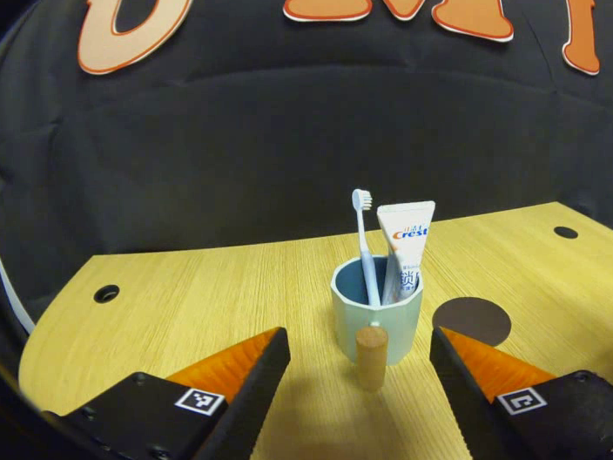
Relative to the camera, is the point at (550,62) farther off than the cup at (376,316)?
yes
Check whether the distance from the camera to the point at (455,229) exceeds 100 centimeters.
no
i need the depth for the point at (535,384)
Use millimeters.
61 millimeters
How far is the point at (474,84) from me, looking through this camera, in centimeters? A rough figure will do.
30 centimeters
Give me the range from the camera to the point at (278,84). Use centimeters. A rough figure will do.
30 centimeters
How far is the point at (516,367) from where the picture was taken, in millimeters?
78 millimeters
